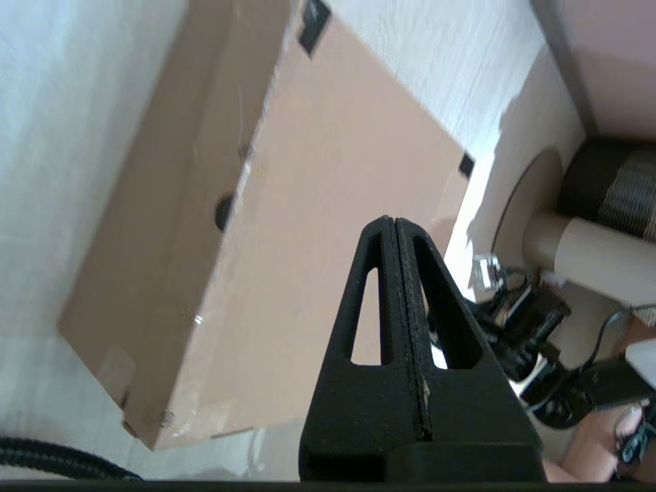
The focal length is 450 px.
How much farther the spot at [450, 86] is than the spot at [35, 452] from the camera: 26.5 centimetres.
The distance between the camera and the spot at [637, 171] comes out to 104.9 centimetres.
The camera is separated from the spot at [119, 303] by 31.2 centimetres.
Looking at the spot at [184, 471] and the spot at [100, 294], what sits nearer the lens is the spot at [100, 294].
From the viewpoint of this photo, the spot at [112, 231] is 33.5 centimetres away.
